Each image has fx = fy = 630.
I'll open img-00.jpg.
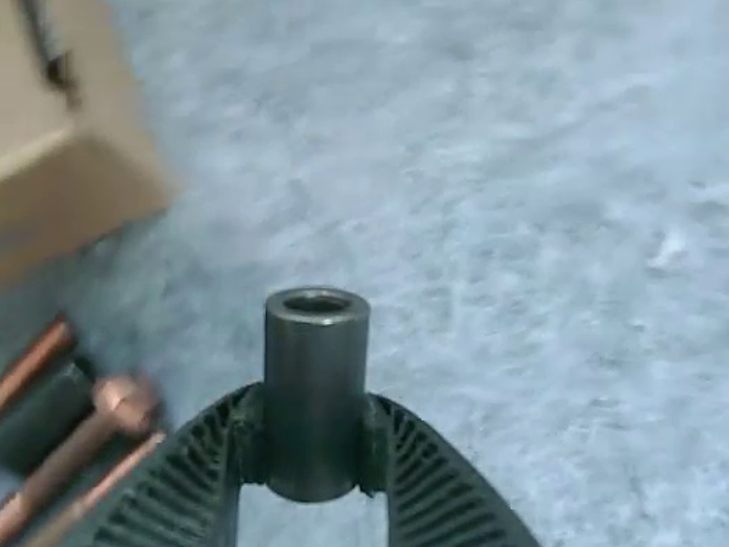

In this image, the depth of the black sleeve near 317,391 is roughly 4.3 inches.
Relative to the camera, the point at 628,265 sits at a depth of 6.8 inches.
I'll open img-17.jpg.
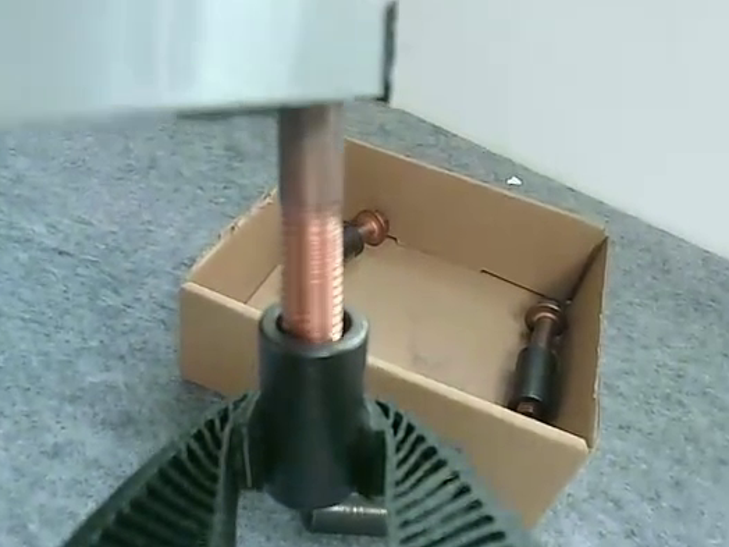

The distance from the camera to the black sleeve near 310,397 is 4.0 inches.
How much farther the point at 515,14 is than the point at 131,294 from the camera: 5.6 inches.
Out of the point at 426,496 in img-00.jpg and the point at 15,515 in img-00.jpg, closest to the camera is the point at 426,496 in img-00.jpg.
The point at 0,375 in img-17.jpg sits 9.5 inches from the camera.
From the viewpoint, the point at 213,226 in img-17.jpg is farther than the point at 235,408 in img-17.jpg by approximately 9.1 inches.
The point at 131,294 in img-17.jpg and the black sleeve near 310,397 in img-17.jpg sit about 8.4 inches from each other.
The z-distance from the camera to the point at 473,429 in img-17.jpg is 8.5 inches.
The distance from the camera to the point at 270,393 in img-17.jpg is 4.2 inches.
